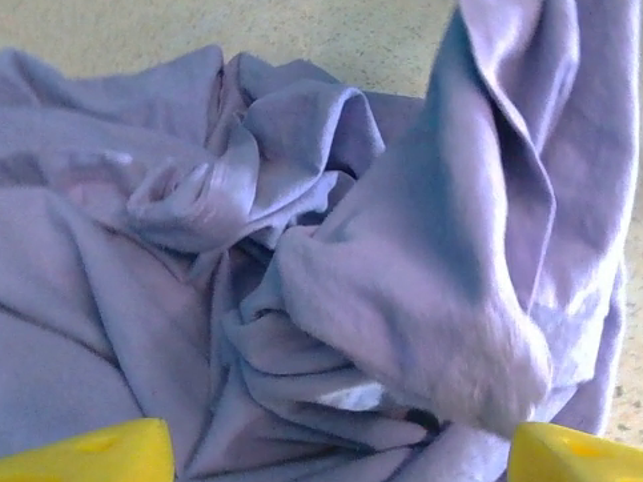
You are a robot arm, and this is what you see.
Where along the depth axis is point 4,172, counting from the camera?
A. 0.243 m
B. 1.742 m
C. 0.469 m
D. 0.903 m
A
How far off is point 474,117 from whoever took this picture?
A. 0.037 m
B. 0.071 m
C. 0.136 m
C
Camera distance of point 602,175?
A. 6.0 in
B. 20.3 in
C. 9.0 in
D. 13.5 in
A
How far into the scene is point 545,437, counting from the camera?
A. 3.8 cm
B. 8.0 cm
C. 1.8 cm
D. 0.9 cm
B
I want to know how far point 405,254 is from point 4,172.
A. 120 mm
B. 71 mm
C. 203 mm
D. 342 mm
C
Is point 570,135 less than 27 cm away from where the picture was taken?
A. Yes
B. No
A
